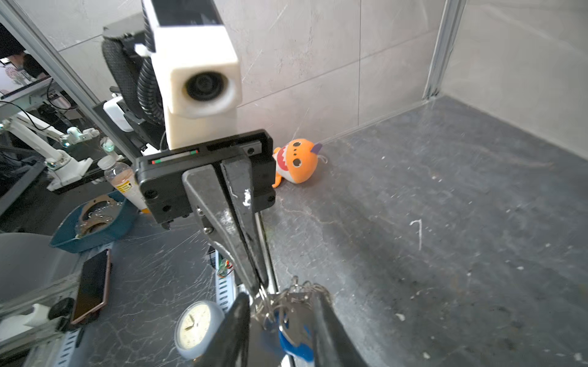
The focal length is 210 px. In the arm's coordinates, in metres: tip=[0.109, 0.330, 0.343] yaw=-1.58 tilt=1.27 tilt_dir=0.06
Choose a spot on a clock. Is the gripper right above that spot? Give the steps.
Clock: pixel (201, 319)
Going straight down, the gripper lands at: (283, 309)
Gap right in the picture ≈ -0.215 m
Gap up in the picture ≈ 0.078 m, ignoring height (the point only appears below the landing spot because of the viewpoint)
Picture right, in the arm's axes = (cos(yaw), sin(yaw)) = (cos(-1.58), sin(-1.58)) = (-0.009, -1.000)
Picture up, in the arm's axes = (-sin(yaw), cos(yaw)) = (1.000, -0.009)
Move = gap right · picture right + gap up · picture up = -0.215 · (-0.009, -1.000) + 0.078 · (1.000, -0.009) = (0.080, 0.214) m
Goal = tip + move = (0.109, 0.330) + (0.080, 0.214) = (0.189, 0.544) m
Distance to move = √(0.080² + 0.214²) = 0.228 m
Lined up (within 0.02 m)? 0.228 ≥ 0.02, so no
